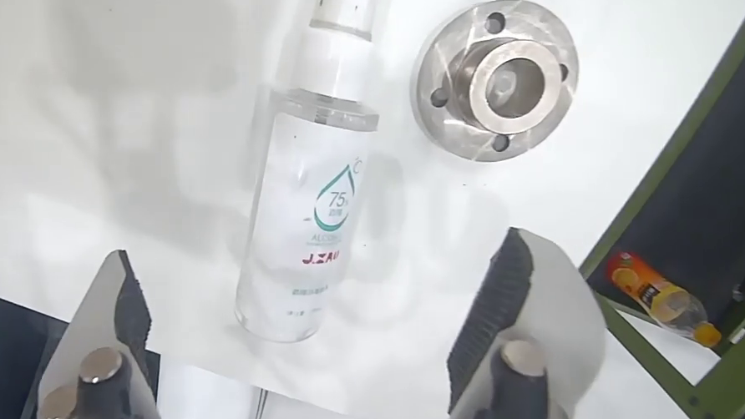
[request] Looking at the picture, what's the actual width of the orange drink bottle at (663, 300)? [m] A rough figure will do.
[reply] About 0.06m.
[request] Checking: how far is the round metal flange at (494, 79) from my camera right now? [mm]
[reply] About 144mm from the camera.
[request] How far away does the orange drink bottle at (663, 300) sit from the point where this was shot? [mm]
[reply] Around 598mm.
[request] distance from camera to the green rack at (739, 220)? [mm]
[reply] The green rack at (739, 220) sits about 641mm away.
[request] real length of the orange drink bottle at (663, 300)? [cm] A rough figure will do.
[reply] close to 20cm
